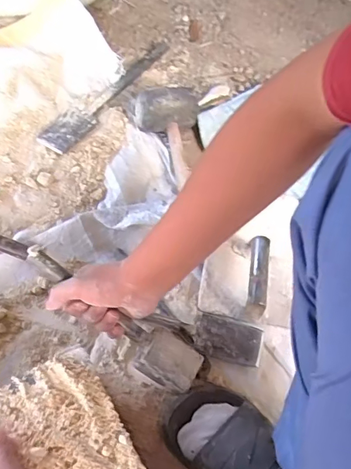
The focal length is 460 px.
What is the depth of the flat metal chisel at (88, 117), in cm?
84.7
